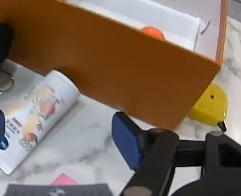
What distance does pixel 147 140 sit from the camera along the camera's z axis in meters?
0.100

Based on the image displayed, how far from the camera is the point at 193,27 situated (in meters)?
0.403

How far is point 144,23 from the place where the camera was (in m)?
0.388

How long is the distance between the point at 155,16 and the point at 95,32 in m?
0.215

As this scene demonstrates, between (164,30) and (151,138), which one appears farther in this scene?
(164,30)

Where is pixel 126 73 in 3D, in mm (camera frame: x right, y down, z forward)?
(6, -22, 241)

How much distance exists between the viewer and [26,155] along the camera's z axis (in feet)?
0.775

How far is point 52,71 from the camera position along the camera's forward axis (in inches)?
10.86

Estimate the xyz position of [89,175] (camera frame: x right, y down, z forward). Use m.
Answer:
(-0.027, 0.074, 0.249)

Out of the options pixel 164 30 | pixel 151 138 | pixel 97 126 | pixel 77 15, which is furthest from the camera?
pixel 164 30

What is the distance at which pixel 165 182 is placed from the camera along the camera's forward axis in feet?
0.238

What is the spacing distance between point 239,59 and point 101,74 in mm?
249

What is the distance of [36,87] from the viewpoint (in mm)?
265

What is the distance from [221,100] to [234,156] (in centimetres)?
24.2

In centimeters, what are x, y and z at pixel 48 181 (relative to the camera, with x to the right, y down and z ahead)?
(-6.3, 8.0, 23.7)

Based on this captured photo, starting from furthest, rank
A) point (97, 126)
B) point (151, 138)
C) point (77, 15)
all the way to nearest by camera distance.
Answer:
point (97, 126)
point (77, 15)
point (151, 138)

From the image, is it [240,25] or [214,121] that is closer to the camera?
[214,121]

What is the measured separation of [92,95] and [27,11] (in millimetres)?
112

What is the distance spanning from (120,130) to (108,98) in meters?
0.164

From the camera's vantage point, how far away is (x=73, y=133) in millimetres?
267

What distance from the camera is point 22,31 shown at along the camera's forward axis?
0.249 meters

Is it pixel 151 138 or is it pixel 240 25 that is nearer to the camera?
pixel 151 138

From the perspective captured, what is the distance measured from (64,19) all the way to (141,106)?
11.5 centimetres
